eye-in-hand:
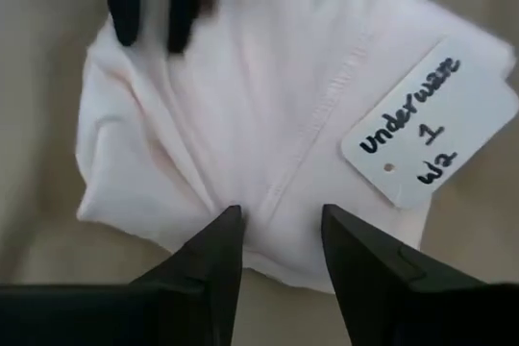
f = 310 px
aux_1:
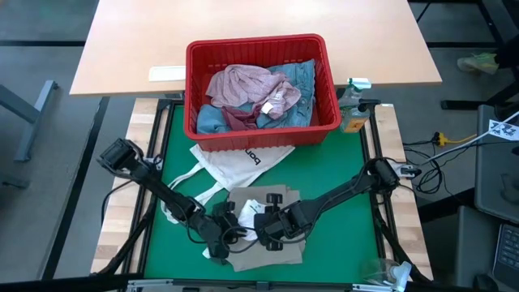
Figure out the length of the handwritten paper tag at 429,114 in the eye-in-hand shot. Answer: 5.0 cm
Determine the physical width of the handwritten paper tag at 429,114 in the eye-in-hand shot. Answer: 3.5 cm
